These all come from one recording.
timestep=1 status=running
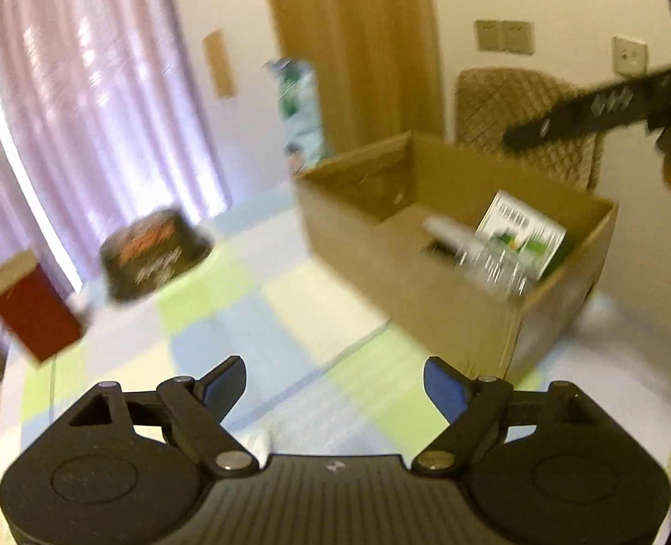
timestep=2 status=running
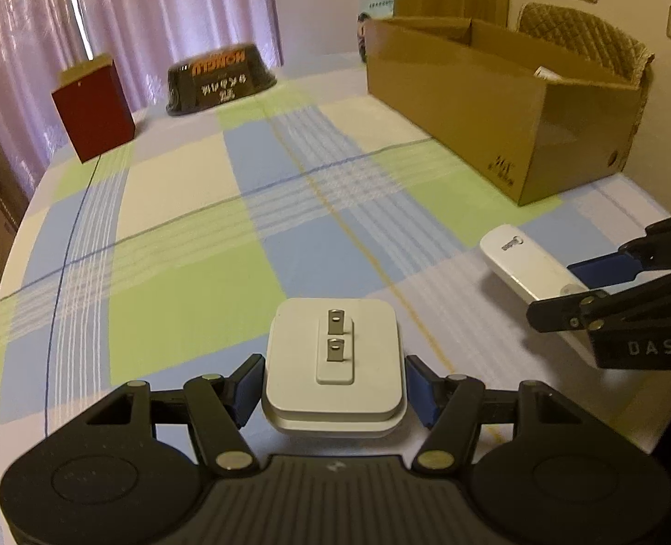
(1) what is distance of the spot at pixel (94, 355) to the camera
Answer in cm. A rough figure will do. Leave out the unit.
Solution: 22
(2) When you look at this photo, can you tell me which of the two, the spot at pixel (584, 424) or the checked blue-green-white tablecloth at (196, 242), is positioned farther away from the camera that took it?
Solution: checked blue-green-white tablecloth at (196, 242)
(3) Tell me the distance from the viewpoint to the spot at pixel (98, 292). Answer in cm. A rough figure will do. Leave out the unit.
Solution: 26
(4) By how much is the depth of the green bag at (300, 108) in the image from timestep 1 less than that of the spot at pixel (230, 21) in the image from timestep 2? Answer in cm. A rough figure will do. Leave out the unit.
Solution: 61
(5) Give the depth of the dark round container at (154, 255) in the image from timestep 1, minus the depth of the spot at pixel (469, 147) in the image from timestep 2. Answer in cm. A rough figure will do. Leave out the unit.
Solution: 16
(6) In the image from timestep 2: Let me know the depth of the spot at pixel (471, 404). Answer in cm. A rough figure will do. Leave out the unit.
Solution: 8
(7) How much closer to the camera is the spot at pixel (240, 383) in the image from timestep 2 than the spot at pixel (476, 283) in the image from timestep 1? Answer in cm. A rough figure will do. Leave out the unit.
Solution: 11
